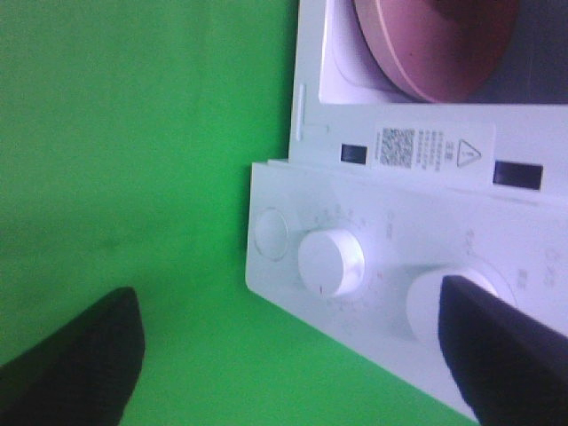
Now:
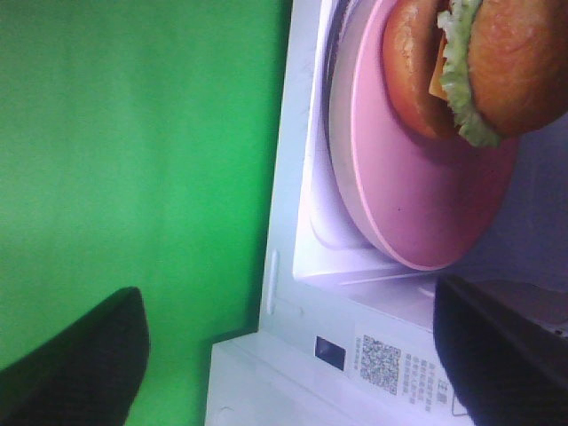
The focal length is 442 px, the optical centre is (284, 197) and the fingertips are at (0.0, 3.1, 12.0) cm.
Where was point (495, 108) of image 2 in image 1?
out of view
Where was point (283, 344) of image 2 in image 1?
[313, 159]
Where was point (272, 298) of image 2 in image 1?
[300, 127]
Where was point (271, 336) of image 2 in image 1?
[300, 157]
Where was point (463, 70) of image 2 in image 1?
out of view
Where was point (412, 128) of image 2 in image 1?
out of view
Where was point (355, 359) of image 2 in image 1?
[375, 151]
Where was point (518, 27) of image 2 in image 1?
out of view
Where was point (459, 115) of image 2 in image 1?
out of view
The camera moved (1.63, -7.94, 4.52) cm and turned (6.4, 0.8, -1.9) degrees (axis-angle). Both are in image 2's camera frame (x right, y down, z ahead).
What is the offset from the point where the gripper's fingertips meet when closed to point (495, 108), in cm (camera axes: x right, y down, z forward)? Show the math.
Match in image 1: out of view, so can't triangulate
Depth by eye ~ 25.3 cm
Right of the camera = (x - centre x) * depth / focal length = (495 - 284) * 25.3 / 442 = 12.1 cm
Down from the camera = (y - centre y) * depth / focal length = (108 - 197) * 25.3 / 442 = -5.1 cm
From the fingertips = (right, down, depth) - fingertips = (12.1, -5.1, 25.3) - (0.0, 3.1, 12.0) = (12.1, -8.2, 13.3) cm
Would the fingertips close on that exact spot? no
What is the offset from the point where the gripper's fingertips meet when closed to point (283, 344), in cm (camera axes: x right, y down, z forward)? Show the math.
Match in image 1: (313, 159)
Lens distortion: small
Corrected for the turn = (313, 159) rotated by (-6.4, -0.8, 1.9) degrees = (307, 209)
Disparity in y = 209 - 344 = -135 px
Pixels from centre = 209 - 197 = 12 px
Depth = (focal length * move down - pixels from centre * move ahead) / disparity = (442 * (-7.94) - 12 * 4.52) / (-135) = (-3509.48 - 54.24) / (-135) = -3563.72 / (-135) = 26.4 cm
Right of the camera = (x - centre x) * depth / focal length = (283 - 284) * 26.4 / 442 = -0.1 cm
Down from the camera = (y - centre y) * depth / focal length = (344 - 197) * 26.4 / 442 = 8.8 cm
From the fingertips = (right, down, depth) - fingertips = (-0.1, 8.8, 26.4) - (0.0, 3.1, 12.0) = (-0.1, 5.7, 14.4) cm
Would the fingertips close on that exact spot? no
